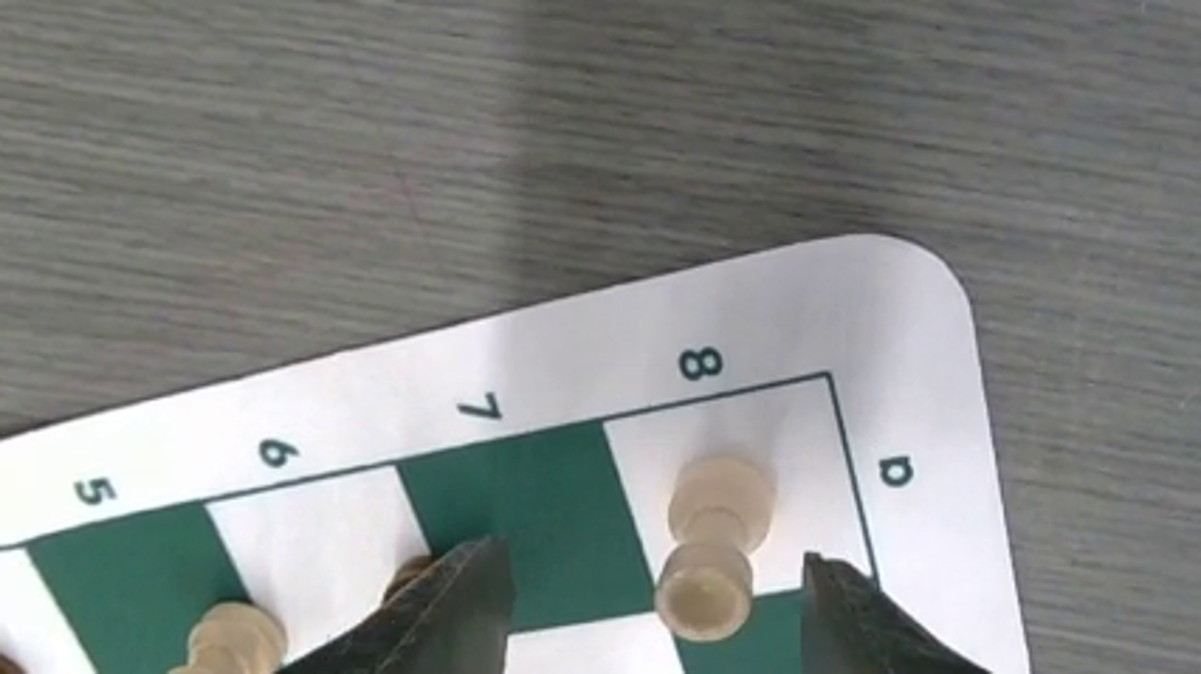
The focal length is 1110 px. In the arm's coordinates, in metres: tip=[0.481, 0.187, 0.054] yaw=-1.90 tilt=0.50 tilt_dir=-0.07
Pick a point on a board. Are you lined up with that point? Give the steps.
Board: at (66, 548)
Where the gripper would land: (668, 514)
Offset right in the image ≈ -0.113 m
Offset up in the image ≈ -0.022 m
Image right, in the arm's axes = (cos(yaw), sin(yaw)) = (cos(-1.90), sin(-1.90)) = (-0.323, -0.946)
Image up, in the arm's axes = (-sin(yaw), cos(yaw)) = (0.946, -0.323)
Move = offset right × image right + offset up × image up = -0.113 × (-0.323, -0.946) + (-0.022) × (0.946, -0.323) = (0.016, 0.114) m
Target = tip + move = (0.481, 0.187) + (0.016, 0.114) = (0.497, 0.301) m
Distance to move = √(0.016² + 0.114²) = 0.115 m
Lined up (within 0.02 m)? 0.115 ≥ 0.02, so no
